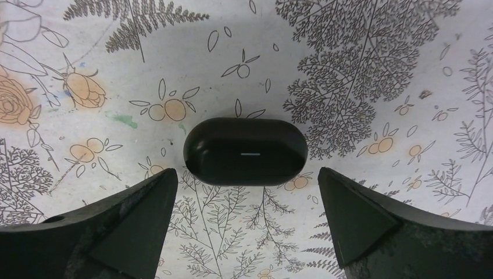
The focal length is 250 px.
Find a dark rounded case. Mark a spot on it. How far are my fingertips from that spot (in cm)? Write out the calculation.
Where the fingertips would meet: pixel (247, 173), depth ≈ 14.9 cm
Dark rounded case: pixel (243, 152), depth ≈ 12.9 cm
Forward = object depth - fingertip depth = 12.9 - 14.9 = -2.0 cm
Right of the fingertips ≈ -0.2 cm
Down from the fingertips ≈ -1.3 cm
Straight-line distance = √(forward² + right² + down²) = √((-2.0)² + (-0.2)² + (-1.3)²) = 2.4 cm
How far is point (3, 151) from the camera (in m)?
0.136
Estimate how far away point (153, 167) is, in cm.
15.2
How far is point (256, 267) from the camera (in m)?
0.220
